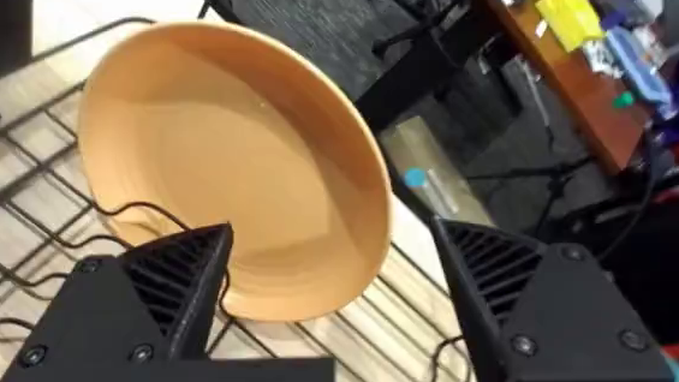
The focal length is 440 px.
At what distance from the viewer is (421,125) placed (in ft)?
5.901

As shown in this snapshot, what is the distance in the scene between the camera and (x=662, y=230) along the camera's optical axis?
175.8 centimetres

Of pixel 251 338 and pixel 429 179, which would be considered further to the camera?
pixel 429 179

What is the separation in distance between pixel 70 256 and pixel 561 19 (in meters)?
1.313

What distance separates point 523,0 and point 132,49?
122.7 centimetres

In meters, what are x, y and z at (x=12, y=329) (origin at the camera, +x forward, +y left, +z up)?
(0.225, 0.171, -0.073)

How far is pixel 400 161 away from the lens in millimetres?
1740

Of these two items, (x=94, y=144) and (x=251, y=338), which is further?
(x=251, y=338)

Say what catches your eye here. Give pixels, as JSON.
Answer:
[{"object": "plate", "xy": [233, 175]}, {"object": "rack wires", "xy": [11, 175]}]

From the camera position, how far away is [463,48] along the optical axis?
1.310 meters

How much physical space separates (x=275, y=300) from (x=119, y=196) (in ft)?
0.373

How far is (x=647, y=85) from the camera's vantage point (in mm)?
1389

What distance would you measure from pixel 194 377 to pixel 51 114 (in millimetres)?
250

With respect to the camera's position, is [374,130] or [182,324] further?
[374,130]

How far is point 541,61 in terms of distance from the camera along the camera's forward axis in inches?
43.88

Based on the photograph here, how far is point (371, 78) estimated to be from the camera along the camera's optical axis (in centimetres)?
196.4

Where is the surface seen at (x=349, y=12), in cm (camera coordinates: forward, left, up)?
(205.1, -4.4, 83.1)

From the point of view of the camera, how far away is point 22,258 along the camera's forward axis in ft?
0.785
